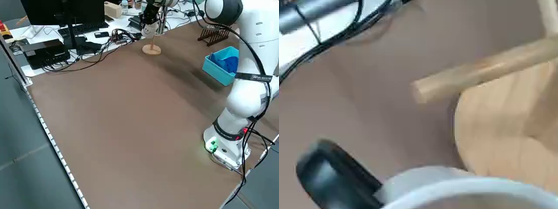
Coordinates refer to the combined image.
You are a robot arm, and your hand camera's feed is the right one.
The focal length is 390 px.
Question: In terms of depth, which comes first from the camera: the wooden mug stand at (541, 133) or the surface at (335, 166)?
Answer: surface at (335, 166)

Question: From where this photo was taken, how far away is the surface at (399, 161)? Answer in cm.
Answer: 40.1

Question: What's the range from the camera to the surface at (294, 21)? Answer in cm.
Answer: 43.8

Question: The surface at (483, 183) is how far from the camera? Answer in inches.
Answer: 4.5

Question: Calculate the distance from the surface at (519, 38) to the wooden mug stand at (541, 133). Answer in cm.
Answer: 10.3

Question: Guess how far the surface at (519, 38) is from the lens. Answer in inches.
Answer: 16.5

